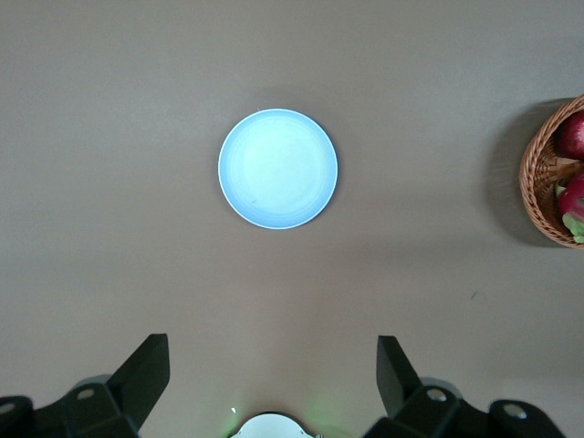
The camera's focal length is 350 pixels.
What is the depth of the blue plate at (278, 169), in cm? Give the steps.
Real span ~ 19.7 cm
Edges: (277, 109), (277, 228)
Apparent span = 228 - 109 = 119 px
Distance = focal length * real span / apparent span = 350 * 19.7 / 119 = 57.9 cm
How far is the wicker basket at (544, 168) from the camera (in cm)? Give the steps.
Real span ~ 18.9 cm
Edges: (551, 116), (551, 238)
Apparent span = 238 - 116 = 122 px
Distance = focal length * real span / apparent span = 350 * 18.9 / 122 = 54.2 cm
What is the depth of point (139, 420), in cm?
12.1
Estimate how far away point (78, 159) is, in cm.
61.4
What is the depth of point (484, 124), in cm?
58.3
